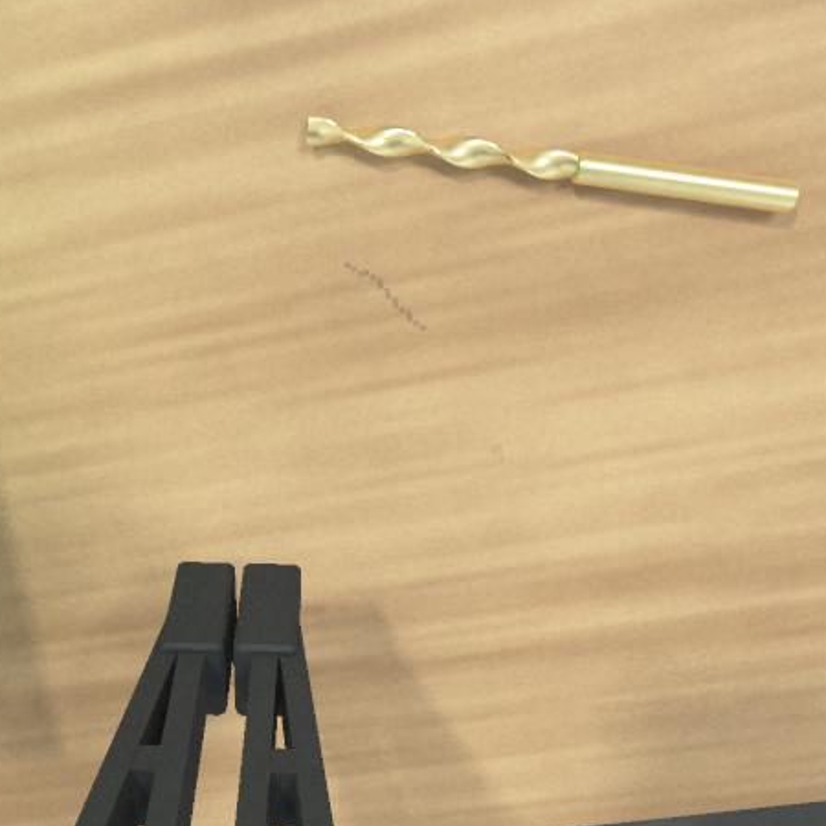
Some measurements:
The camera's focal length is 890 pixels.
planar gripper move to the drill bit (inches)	right: 2; up: 2
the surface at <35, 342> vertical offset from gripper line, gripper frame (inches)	up: 1
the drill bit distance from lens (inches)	4
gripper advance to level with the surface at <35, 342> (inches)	1
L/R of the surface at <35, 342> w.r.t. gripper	left
